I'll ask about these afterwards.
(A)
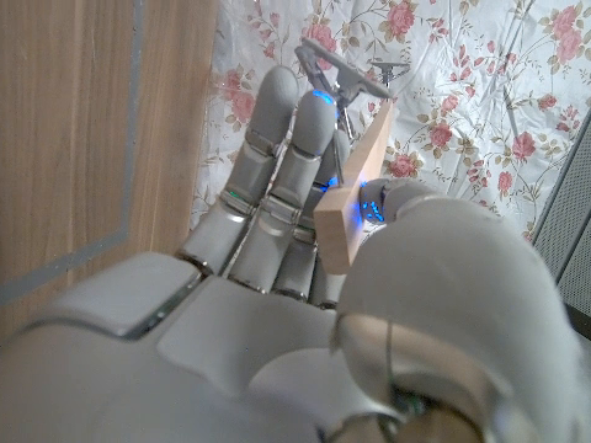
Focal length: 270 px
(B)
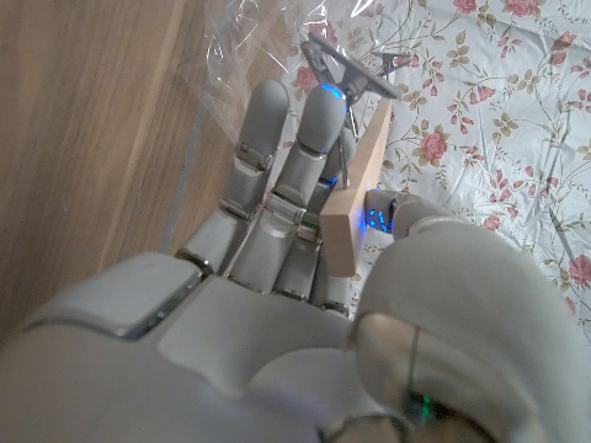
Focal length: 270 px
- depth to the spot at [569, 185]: 55.7 centimetres
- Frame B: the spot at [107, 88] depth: 21.2 centimetres
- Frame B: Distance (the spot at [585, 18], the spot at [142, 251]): 91.6 centimetres
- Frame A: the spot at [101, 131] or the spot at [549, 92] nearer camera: the spot at [101, 131]
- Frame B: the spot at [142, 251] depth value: 29.8 centimetres
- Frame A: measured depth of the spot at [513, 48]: 58.6 centimetres
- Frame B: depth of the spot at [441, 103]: 59.8 centimetres
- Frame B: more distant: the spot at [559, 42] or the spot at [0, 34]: the spot at [559, 42]
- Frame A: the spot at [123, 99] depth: 33.2 centimetres
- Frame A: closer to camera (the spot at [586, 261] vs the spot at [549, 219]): the spot at [586, 261]
